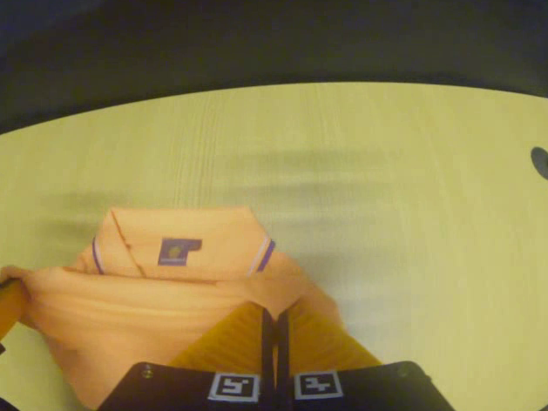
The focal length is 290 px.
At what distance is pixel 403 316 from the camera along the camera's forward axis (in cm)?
20.9

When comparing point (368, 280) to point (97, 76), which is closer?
point (368, 280)

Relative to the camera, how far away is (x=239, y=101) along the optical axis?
1.055ft

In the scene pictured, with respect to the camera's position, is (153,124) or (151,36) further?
(153,124)

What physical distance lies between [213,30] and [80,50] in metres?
0.167

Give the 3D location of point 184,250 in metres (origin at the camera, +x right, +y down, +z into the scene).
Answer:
(-0.083, 0.048, 0.246)

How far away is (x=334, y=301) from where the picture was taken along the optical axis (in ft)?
0.732

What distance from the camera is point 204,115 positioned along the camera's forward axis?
0.316m

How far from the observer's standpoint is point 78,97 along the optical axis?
11.85 inches

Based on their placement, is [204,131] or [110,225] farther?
[204,131]

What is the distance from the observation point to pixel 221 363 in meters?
0.084

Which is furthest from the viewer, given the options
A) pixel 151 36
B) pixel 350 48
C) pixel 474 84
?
pixel 474 84

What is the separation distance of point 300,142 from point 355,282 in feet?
0.566

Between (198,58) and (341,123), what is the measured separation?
0.187 m

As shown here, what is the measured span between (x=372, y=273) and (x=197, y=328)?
16.0 centimetres

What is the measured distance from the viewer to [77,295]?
21.9 centimetres

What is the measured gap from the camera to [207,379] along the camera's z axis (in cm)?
6.7

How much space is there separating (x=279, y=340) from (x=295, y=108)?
285 mm

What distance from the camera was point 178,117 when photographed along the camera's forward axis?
1.044 feet

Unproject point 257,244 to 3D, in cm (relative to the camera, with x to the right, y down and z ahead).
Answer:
(-1.5, 3.9, 24.6)

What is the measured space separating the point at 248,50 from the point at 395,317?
0.338 m

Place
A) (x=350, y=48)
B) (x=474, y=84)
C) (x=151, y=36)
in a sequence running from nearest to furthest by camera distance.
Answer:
(x=151, y=36) < (x=350, y=48) < (x=474, y=84)

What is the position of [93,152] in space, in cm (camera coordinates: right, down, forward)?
(-23.8, -7.3, 30.6)
